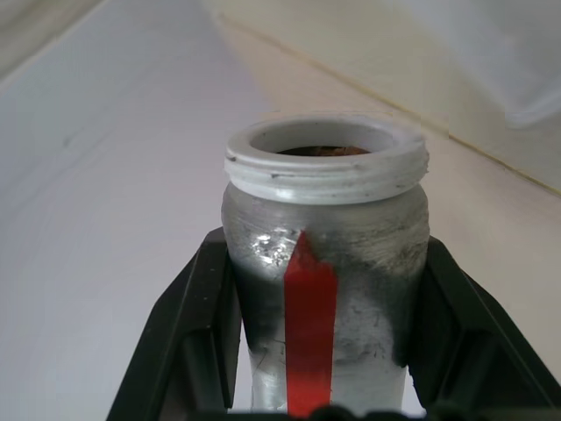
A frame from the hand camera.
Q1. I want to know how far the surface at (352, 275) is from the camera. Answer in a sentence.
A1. It's roughly 62mm from the lens.

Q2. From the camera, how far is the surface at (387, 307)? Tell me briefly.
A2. Depth: 66mm.

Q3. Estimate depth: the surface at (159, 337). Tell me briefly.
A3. 60mm from the camera.

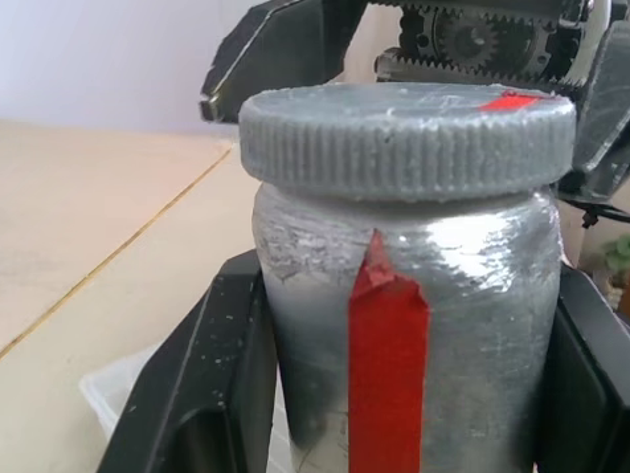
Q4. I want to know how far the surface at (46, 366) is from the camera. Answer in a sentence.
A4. It's roughly 308mm from the lens.

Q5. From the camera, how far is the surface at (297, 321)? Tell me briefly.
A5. Depth: 71mm.

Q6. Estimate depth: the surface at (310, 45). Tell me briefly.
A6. 136mm from the camera.

